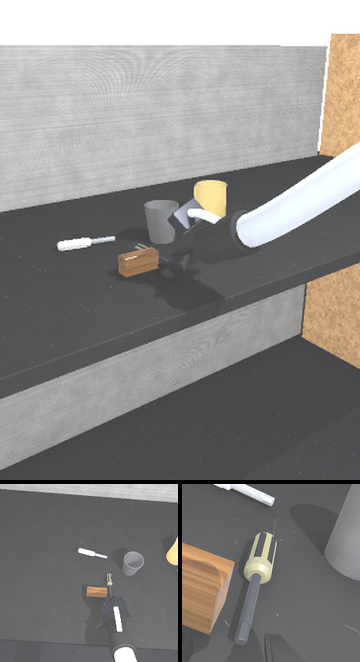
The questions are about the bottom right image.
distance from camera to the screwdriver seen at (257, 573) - 14 cm
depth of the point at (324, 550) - 21 cm
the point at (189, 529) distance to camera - 17 cm
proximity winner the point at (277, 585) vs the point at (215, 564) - the point at (215, 564)
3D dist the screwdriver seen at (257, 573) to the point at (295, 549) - 7 cm
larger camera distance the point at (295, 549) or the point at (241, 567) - the point at (295, 549)
